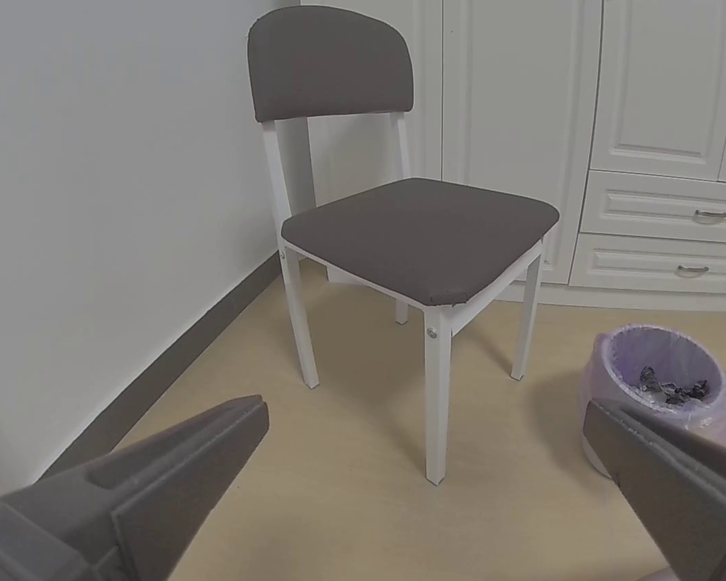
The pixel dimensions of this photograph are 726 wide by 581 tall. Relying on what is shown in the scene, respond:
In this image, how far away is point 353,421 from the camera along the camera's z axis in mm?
770

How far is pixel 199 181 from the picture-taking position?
0.903 metres

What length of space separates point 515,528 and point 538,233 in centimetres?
50.3

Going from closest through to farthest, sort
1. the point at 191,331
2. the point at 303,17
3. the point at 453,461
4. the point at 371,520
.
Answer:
the point at 303,17
the point at 371,520
the point at 453,461
the point at 191,331

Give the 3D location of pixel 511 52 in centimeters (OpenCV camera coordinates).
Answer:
(34.8, -57.0, 68.4)

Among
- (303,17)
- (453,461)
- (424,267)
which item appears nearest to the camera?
(424,267)

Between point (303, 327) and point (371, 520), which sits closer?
point (371, 520)

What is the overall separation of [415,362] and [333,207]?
46.9 centimetres

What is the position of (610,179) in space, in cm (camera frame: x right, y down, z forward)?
(64.7, -27.7, 75.7)

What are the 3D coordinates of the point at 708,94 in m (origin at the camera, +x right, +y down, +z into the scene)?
(0.866, -0.469, 0.541)

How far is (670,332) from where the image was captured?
0.526 m

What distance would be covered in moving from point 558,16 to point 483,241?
650 mm

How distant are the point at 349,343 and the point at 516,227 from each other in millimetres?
607

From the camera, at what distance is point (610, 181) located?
2.496ft

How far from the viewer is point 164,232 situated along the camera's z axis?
824 mm

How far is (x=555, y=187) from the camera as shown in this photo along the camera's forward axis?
0.828 m

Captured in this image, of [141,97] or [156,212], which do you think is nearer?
[141,97]

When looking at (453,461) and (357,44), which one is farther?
(453,461)

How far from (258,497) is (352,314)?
59.4 centimetres

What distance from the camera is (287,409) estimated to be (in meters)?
0.813

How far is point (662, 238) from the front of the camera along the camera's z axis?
0.783m

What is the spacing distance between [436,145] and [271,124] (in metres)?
0.489

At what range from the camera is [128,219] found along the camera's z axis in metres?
0.719
